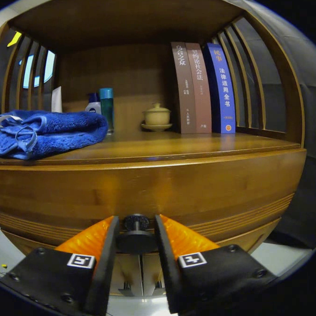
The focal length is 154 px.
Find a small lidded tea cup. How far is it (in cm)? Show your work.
Location: (156, 115)
Endpoints: (143, 117), (170, 117)
Size in the image = 170 − 143 = 27 px
True size ≈ 6.7 cm
Depth = focal length × true size ÷ size in the image = 154 × 6.7 ÷ 27 = 38.2 cm
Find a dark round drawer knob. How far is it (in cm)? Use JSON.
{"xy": [136, 223], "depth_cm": 12.0}
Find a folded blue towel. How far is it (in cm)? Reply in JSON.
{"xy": [44, 132], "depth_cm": 16.0}
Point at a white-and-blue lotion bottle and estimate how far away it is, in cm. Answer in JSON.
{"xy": [93, 104], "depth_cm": 40.0}
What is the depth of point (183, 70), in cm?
27.7
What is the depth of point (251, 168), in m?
0.121
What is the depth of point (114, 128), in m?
0.427
